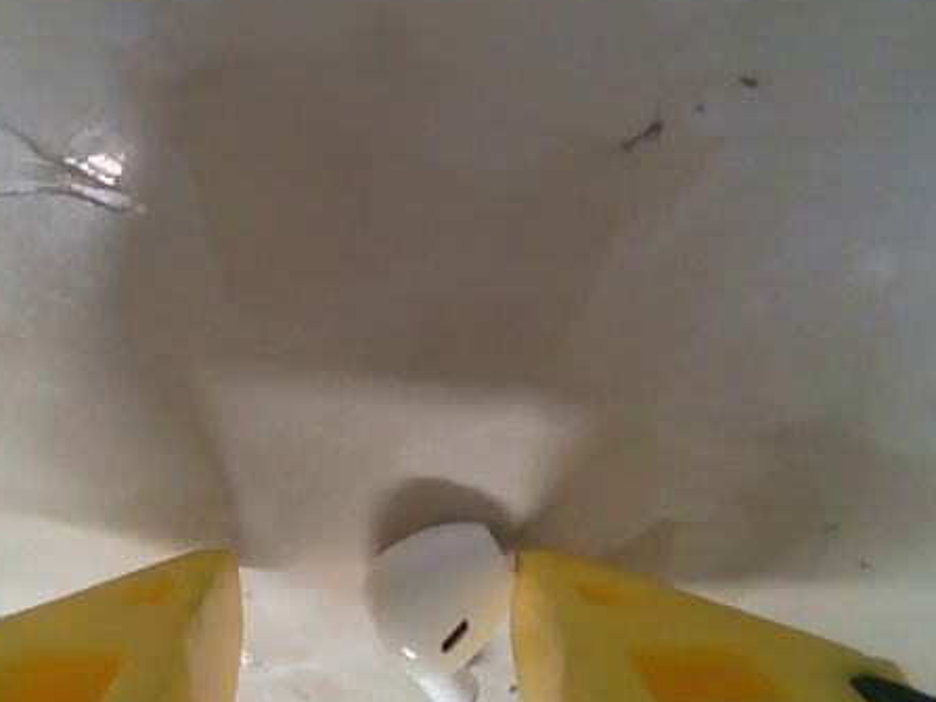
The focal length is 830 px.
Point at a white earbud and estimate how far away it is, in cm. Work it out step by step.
Pixel: (440, 589)
Edges: (395, 656), (510, 560)
Span in pixels = √((510 - 395)² + (656 - 560)²) = 150 px
Physical span ≈ 1.7 cm
Depth = focal length × physical span / span in pixels = 830 × 1.7 / 150 = 9.4 cm
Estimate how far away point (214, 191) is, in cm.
6.9
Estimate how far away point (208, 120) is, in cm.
6.5
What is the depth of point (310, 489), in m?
0.089
